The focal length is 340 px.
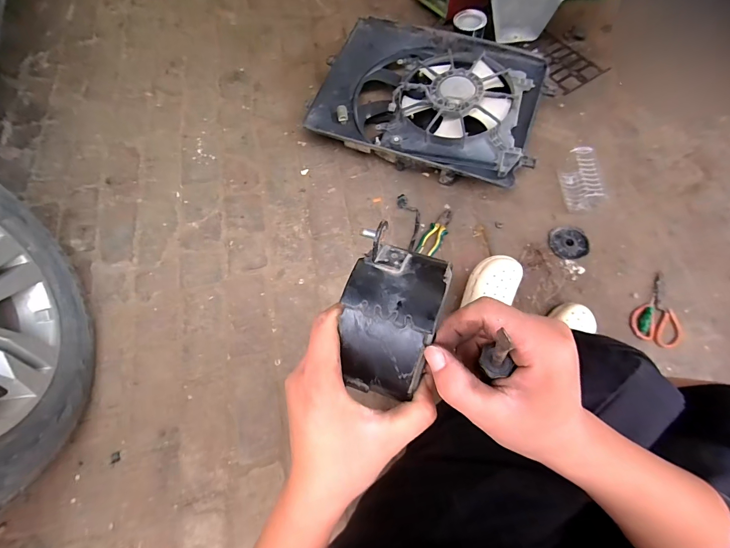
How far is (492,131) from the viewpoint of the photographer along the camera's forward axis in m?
0.919

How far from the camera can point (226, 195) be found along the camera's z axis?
1.017 meters

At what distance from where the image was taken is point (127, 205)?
1010 millimetres

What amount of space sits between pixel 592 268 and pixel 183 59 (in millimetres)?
1478

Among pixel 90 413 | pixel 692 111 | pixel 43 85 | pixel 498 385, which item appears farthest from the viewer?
pixel 43 85

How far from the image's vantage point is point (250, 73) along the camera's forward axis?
1198 mm

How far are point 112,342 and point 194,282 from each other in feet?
0.766

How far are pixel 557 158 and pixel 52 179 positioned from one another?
1.521m

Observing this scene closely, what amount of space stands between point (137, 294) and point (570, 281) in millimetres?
1132

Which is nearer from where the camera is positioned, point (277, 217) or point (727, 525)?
point (727, 525)

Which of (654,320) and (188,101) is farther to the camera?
(188,101)

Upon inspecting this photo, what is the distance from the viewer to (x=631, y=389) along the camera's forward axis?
1.150 ft

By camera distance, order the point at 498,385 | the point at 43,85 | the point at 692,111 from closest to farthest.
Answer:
the point at 498,385, the point at 692,111, the point at 43,85

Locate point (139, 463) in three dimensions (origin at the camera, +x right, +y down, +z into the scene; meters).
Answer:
(-0.491, 0.414, 0.758)

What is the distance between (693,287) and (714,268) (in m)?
0.079

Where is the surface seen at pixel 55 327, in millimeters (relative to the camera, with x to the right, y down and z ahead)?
(-685, 118, 766)

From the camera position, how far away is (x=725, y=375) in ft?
2.569

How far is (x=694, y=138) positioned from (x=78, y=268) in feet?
5.874

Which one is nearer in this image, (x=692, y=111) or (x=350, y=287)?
(x=350, y=287)

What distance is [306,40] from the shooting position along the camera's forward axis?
1237 mm

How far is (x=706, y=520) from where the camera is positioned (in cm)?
22.4

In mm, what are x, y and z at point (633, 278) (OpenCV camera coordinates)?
(679, 12, 864)

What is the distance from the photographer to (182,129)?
1105 mm
